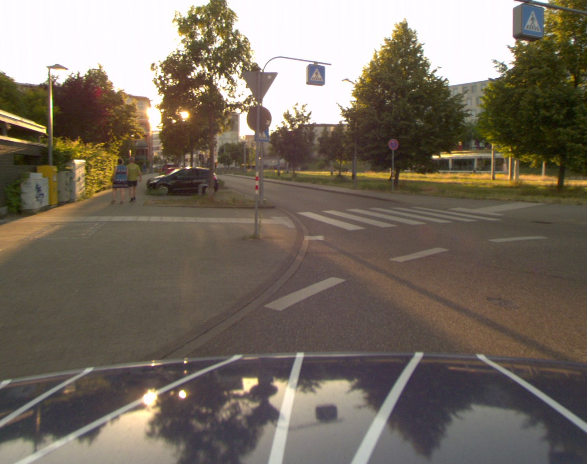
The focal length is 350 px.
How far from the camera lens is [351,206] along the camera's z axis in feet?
50.3

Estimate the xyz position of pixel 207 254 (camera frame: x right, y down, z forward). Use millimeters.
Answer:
(-1599, 389, 6790)

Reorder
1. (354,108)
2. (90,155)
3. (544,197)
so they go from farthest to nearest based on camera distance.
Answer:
(354,108) > (544,197) > (90,155)

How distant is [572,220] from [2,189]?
1652cm

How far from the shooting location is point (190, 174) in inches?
710

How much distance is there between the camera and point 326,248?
26.0ft

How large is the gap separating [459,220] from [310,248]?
6369mm

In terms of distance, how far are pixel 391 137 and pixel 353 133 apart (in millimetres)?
2628

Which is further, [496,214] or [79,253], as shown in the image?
[496,214]

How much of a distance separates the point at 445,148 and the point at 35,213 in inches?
802

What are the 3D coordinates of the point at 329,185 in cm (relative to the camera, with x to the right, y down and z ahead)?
(321, -421, 3073)

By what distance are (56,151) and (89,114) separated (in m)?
12.1

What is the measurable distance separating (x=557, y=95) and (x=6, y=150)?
20.2 meters

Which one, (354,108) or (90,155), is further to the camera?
(354,108)

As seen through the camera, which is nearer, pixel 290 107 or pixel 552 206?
pixel 552 206

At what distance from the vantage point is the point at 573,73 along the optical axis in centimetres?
1501

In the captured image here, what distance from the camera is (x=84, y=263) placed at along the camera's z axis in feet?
19.1

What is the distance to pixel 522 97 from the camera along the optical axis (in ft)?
52.7

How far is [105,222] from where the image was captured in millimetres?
9422

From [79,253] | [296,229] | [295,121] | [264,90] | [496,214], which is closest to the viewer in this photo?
[79,253]

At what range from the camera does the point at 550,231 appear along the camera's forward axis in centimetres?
963

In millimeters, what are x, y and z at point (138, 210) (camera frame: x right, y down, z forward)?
(-5134, -740, 11815)

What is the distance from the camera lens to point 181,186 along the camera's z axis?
17914 millimetres
